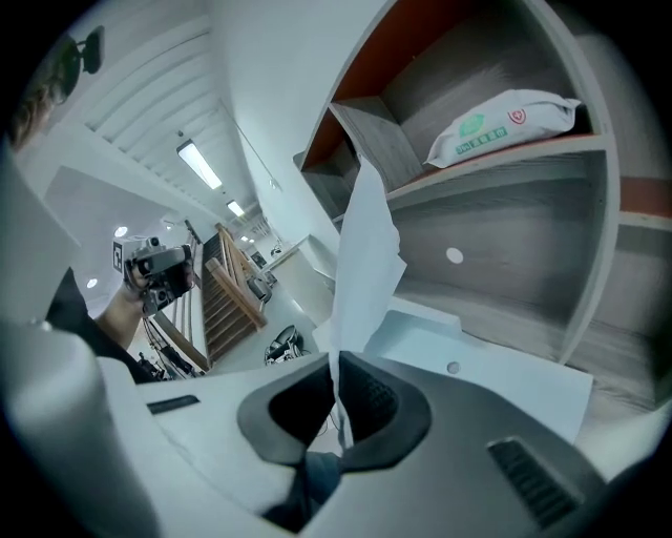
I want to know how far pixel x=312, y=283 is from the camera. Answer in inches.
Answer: 46.7
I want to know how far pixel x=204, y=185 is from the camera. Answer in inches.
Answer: 80.9
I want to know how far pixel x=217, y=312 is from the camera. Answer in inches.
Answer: 100.9
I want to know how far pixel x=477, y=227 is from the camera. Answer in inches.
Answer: 10.7
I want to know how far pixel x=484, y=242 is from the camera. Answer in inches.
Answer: 10.8
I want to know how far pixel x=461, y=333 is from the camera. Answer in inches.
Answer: 11.7
